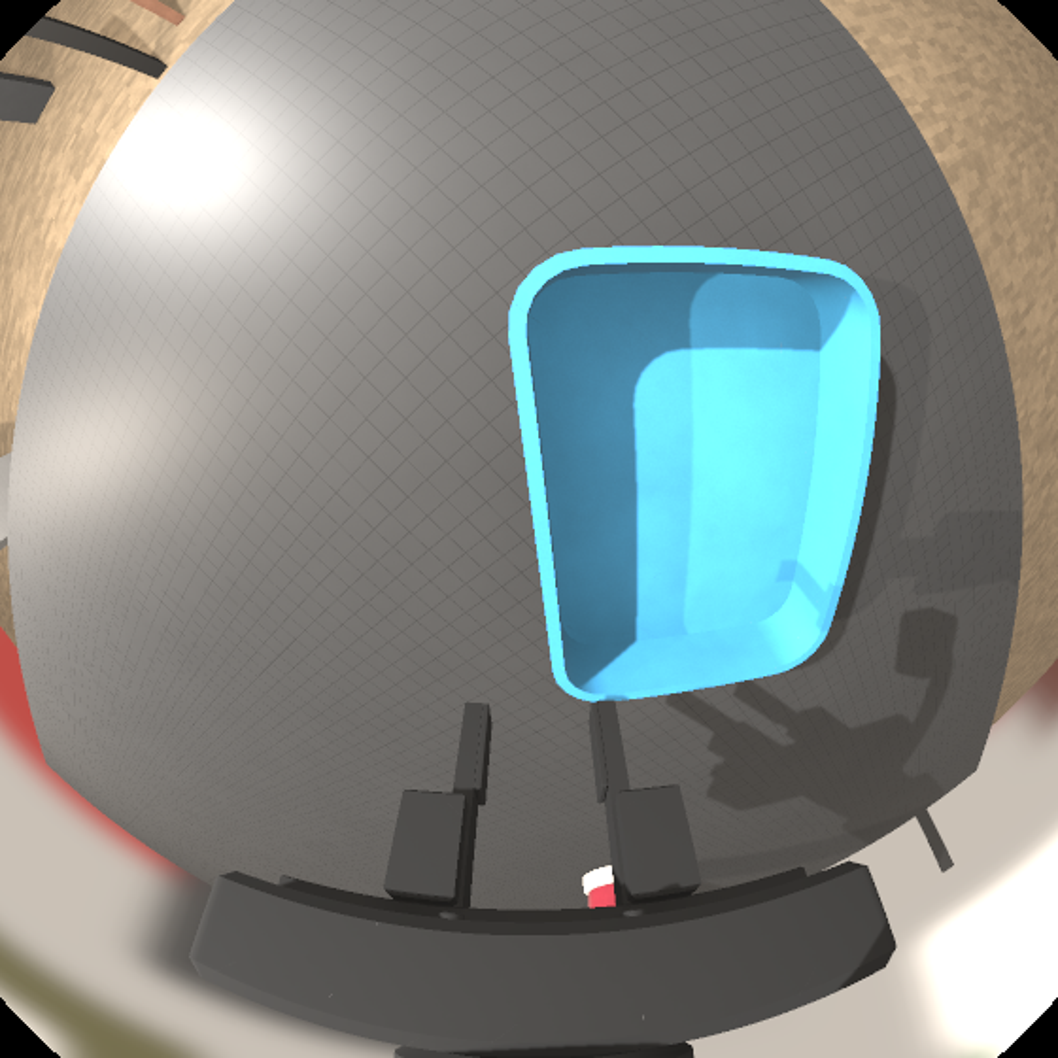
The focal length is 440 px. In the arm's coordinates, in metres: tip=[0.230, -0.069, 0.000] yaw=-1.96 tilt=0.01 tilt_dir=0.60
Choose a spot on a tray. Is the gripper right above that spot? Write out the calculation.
Tray: pixel (692, 458)
Spot straight below the gripper: (539, 578)
Gap right in the image: about 0.062 m
Gap up in the image: about 0.057 m
Image right, in the arm's axes = (cos(yaw), sin(yaw)) = (cos(-1.96), sin(-1.96)) = (-0.379, -0.925)
Image up, in the arm's axes = (-sin(yaw), cos(yaw)) = (0.925, -0.379)
Move = gap right * image right + gap up * image up = 0.062 * (-0.379, -0.925) + 0.057 * (0.925, -0.379) = (0.029, -0.079) m
New position = tip + move = (0.230, -0.069) + (0.029, -0.079) = (0.259, -0.148) m
Distance to move = sqrt(0.029^2 + (-0.079)^2) = 0.084 m
Lined up (within 0.02 m)? 0.084 >= 0.02, so no
